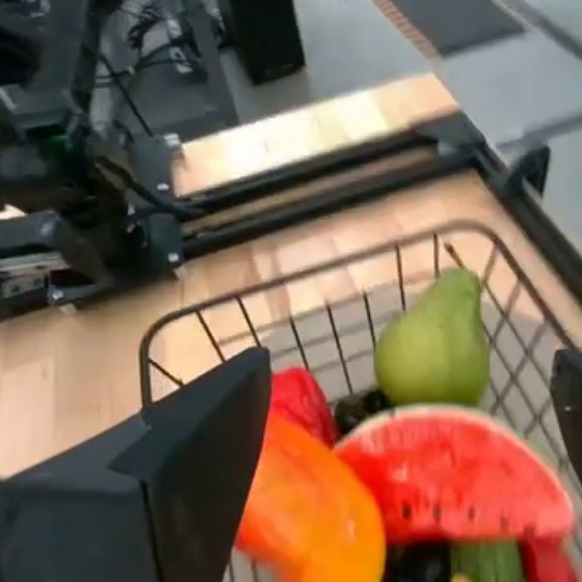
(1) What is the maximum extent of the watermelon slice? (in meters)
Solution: Around 0.102 metres.
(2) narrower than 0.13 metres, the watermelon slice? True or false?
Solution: True.
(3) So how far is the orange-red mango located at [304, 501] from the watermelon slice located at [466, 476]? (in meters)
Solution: Around 0.080 metres.
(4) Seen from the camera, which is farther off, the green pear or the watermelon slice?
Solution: The green pear.
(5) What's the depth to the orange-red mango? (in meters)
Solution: Around 0.240 metres.
